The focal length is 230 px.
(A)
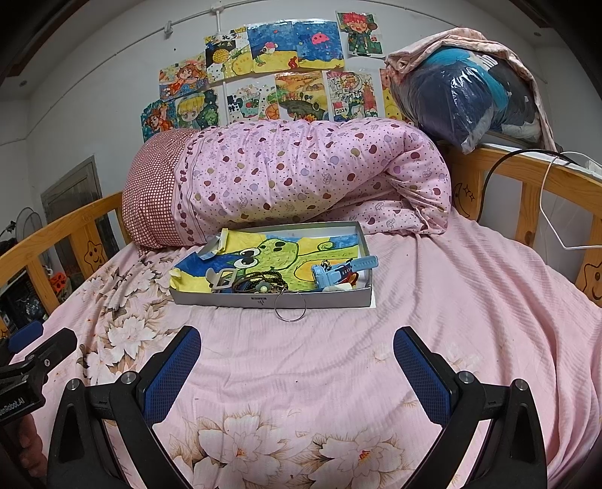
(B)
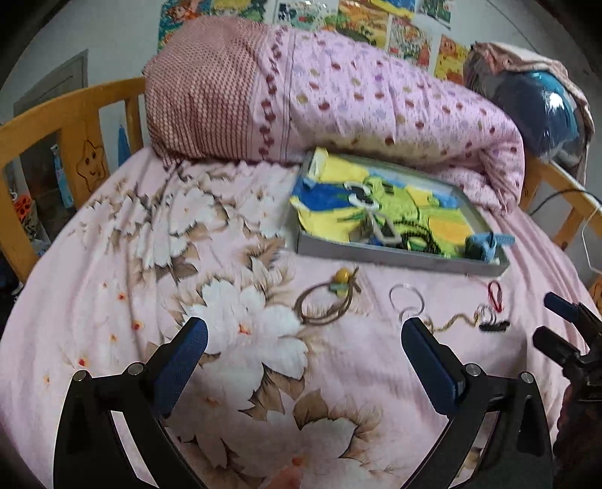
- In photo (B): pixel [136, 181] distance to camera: 31 centimeters
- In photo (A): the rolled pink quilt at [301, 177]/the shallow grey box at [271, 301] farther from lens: the rolled pink quilt
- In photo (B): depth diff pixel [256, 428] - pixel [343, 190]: -26 centimeters
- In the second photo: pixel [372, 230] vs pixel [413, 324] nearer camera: pixel [413, 324]
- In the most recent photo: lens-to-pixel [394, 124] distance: 35 centimeters
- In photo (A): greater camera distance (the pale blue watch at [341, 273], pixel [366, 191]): pixel [366, 191]
